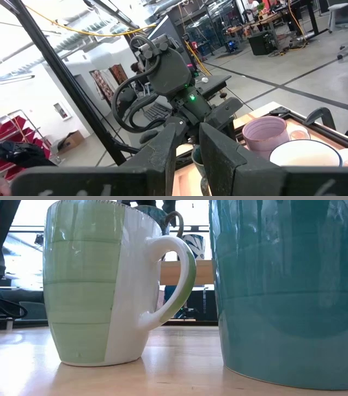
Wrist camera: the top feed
<question>Does the lavender mug located at [265, 133] lie closer than 840 mm to the tips of the claw? Return JSON.</question>
<answer>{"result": true}</answer>
